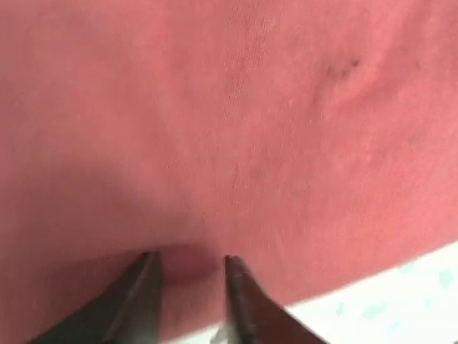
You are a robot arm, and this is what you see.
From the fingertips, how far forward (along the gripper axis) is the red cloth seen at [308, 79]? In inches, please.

Around 1.6 inches.

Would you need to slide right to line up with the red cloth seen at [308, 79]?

Yep.

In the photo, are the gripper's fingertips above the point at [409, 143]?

Nope.

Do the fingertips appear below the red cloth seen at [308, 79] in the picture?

Yep.

